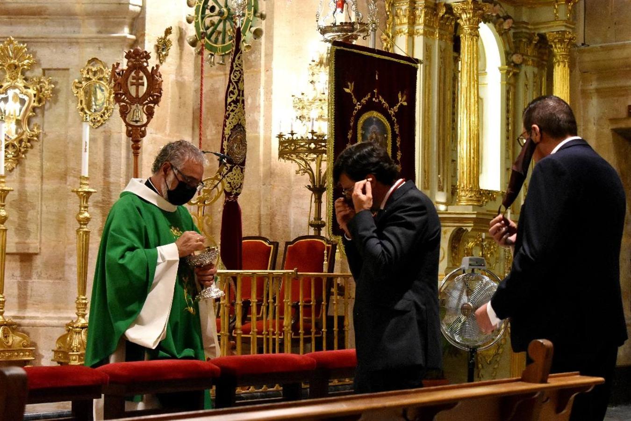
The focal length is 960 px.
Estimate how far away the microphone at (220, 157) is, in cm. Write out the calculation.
Edge pixels: (202, 151), (234, 161)
Real size parallel to the image plane ≈ 25.9 cm
Size in pixels = √((234 - 202)² + (161 - 151)²) = 34 px
Distance from the camera = focal length × real size / size in pixels = 960 × 25.9 / 34 = 731.3 cm
